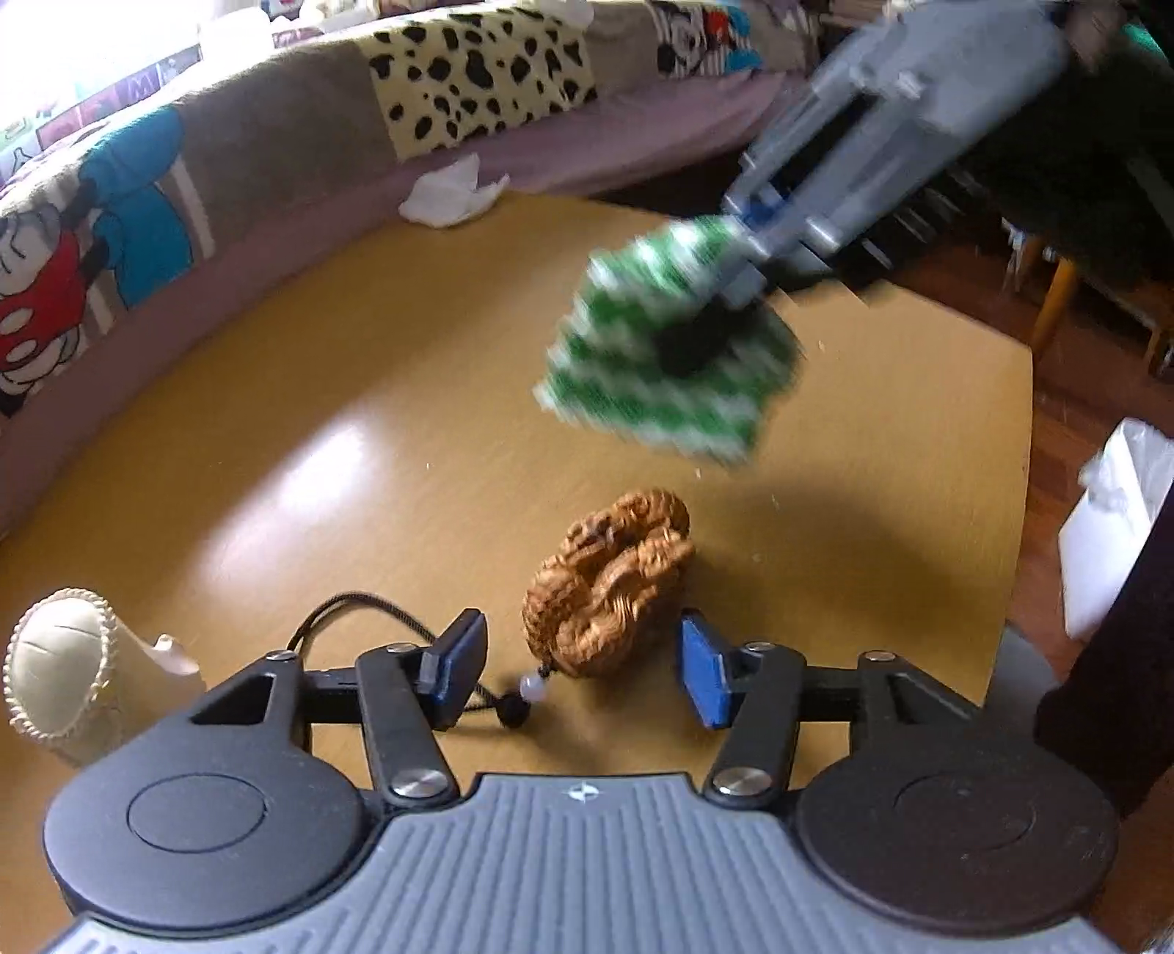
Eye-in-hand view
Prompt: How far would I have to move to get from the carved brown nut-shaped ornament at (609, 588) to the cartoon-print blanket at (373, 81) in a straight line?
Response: 44.9 centimeters

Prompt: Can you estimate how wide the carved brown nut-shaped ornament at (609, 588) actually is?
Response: 3.7 centimeters

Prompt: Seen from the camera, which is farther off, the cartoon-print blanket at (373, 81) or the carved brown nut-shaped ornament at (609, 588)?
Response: The cartoon-print blanket

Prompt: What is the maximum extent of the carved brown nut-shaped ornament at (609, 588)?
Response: 6.2 centimeters

